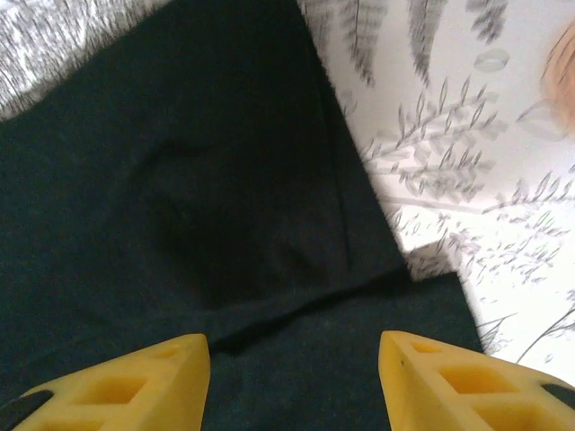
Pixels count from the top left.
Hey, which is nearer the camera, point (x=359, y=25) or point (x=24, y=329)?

Point (x=359, y=25) is nearer.

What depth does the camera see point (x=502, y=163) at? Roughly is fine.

118 mm, roughly.

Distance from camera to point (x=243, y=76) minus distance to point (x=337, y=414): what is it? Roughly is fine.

Around -27 mm, I think.

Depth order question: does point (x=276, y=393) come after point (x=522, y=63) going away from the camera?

yep

